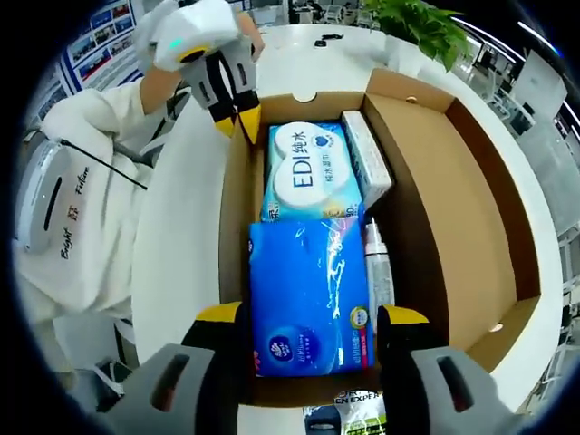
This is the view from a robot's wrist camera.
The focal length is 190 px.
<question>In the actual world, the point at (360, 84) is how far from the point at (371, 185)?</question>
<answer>36.4 cm</answer>
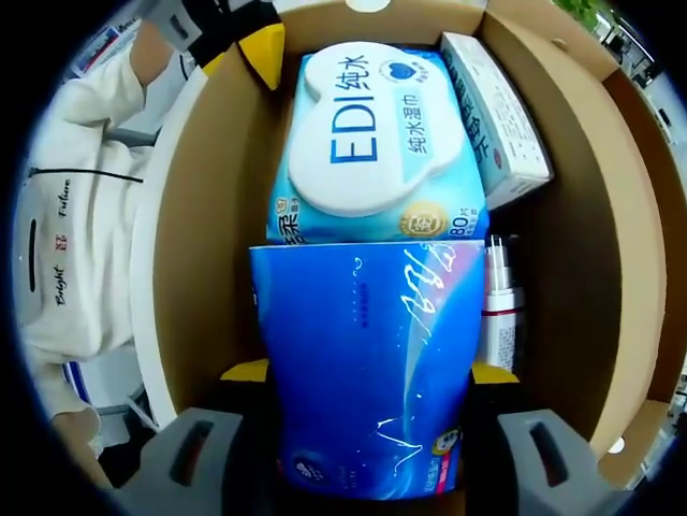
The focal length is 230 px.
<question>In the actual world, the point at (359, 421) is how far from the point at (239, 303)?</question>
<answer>7.6 cm</answer>
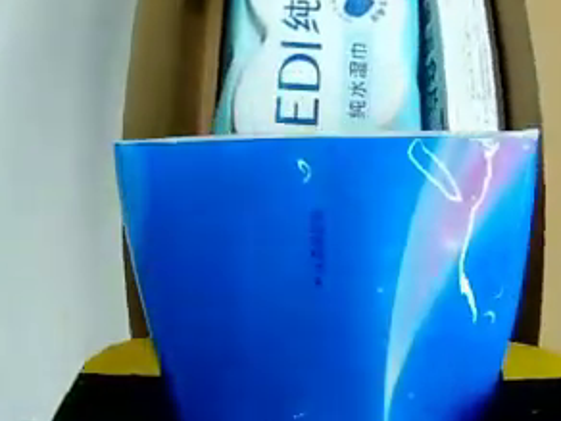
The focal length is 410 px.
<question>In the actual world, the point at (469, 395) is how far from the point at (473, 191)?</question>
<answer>4.5 cm</answer>
